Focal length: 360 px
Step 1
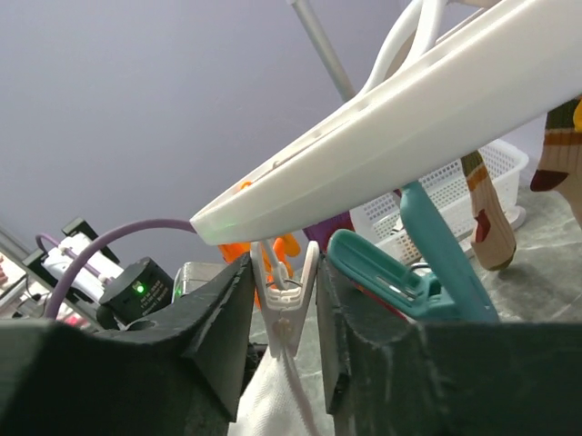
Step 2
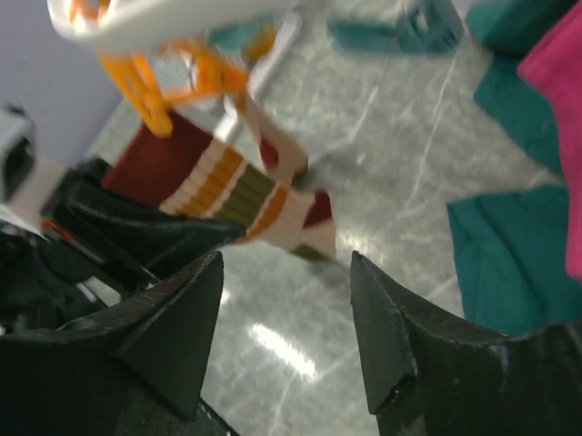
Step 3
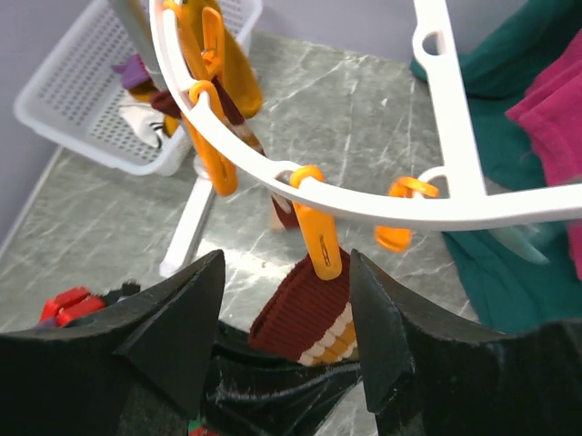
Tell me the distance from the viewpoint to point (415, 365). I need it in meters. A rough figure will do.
0.06 meters.
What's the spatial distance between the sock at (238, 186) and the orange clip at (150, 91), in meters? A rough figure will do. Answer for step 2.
My estimate is 0.09 meters.
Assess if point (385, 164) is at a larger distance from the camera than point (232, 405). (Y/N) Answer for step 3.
Y.
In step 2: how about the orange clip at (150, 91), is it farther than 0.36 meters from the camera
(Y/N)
N.
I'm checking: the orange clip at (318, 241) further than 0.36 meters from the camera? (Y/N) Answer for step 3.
N.
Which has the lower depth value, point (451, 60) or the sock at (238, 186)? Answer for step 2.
the sock at (238, 186)
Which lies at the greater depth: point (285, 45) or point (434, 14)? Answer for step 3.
Looks like point (285, 45).
